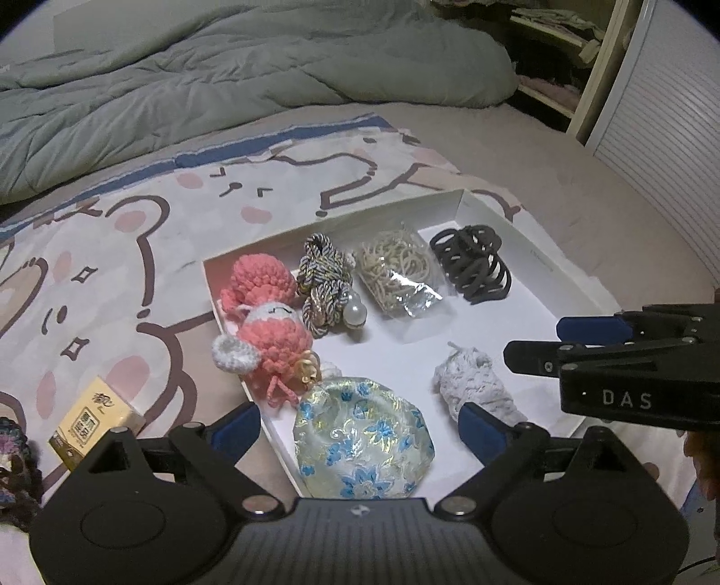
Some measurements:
Length of the straight line joining the floral brocade pouch near (365, 437) and the bear-print cloth near (113, 252) in millimetres? Tell me briefly.
Somewhere around 342 mm.

Length of the straight line joining the small yellow tissue pack near (97, 423) and the white shallow box near (464, 200) in millimetres? Tell me briefly.
Somewhere around 443 mm.

Length of the straight line joining the spot at pixel (455, 281) and the pink crochet doll near (270, 315) in millimetres? Tell me briefly.
Somewhere around 193 mm.

Length of the straight line joining the spot at pixel (319, 550) and the spot at pixel (496, 208) in millimetres? Tell me briefly.
Somewhere around 457 mm.

